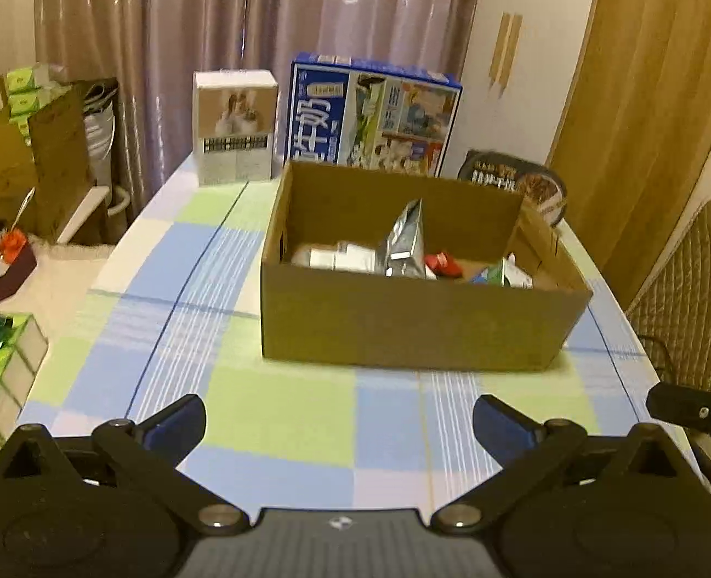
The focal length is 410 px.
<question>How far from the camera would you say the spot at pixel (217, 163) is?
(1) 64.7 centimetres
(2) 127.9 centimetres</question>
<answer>(1) 64.7 centimetres</answer>
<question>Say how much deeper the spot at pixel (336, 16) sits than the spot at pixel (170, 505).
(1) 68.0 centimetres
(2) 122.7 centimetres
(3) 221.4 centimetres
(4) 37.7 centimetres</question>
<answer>(2) 122.7 centimetres</answer>
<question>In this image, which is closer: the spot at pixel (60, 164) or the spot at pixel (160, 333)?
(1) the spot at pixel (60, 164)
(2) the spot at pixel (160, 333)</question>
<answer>(2) the spot at pixel (160, 333)</answer>
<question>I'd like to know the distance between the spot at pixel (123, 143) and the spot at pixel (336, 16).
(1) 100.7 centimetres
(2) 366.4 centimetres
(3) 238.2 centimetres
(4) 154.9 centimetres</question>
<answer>(1) 100.7 centimetres</answer>
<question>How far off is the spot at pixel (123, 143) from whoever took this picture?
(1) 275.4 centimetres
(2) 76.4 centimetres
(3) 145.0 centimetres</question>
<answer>(3) 145.0 centimetres</answer>
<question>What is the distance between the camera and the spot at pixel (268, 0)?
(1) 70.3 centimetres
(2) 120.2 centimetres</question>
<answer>(2) 120.2 centimetres</answer>
